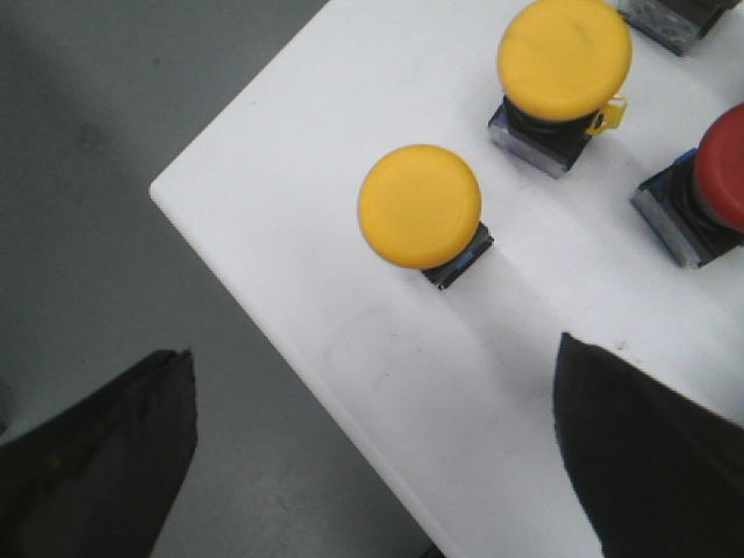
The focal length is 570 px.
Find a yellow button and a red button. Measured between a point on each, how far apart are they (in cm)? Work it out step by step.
Yellow button: at (420, 198), depth ≈ 17.2 cm
Red button: at (719, 159), depth ≈ 15.6 cm
Gap across the image ≈ 8.0 cm
Depth gap = 17.2 − 15.6 = 1.6 cm
Distance = √(gap across the image² + depth gap²) = √(8.0² + 1.6²) = 8.2 cm
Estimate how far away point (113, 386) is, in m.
0.09
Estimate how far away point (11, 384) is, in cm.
113.3
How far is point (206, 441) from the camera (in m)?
1.04
